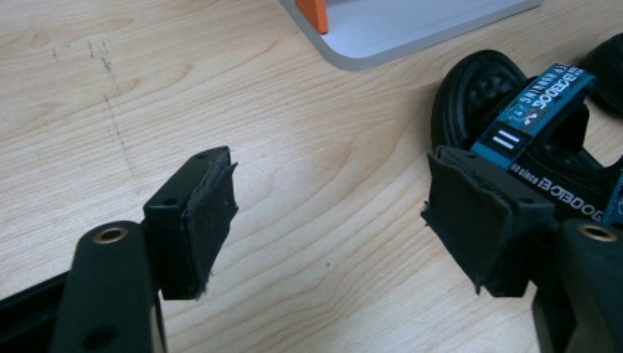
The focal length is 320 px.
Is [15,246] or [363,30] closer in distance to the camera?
[15,246]

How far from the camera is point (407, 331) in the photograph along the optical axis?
0.148 metres

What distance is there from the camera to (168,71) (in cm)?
20.3

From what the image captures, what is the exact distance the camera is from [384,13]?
0.245 meters

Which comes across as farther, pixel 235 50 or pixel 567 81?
pixel 235 50

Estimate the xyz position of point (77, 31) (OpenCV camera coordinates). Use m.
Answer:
(-0.154, -0.096, 0.209)

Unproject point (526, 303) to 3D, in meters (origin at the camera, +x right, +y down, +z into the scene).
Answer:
(0.111, 0.065, 0.161)

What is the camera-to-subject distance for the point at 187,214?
2.79 inches

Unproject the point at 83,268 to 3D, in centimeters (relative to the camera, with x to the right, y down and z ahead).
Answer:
(-4.4, 1.8, 6.1)

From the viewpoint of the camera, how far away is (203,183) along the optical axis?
0.082 m

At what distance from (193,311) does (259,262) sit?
3.5 centimetres

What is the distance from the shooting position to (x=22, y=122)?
173 mm

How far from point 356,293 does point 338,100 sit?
0.392 feet

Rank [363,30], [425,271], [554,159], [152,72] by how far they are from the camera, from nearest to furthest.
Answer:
[554,159] → [425,271] → [152,72] → [363,30]

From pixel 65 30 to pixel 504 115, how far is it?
10.60 inches

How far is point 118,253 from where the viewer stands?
0.065 m

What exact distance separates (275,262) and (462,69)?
0.151 metres

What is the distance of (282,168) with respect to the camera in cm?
18.0

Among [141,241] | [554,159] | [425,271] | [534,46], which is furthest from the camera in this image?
[534,46]

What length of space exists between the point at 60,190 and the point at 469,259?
0.184 metres

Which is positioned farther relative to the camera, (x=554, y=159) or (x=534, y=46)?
(x=534, y=46)

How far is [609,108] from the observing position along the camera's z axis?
23.9 cm

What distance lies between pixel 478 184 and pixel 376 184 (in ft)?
0.334
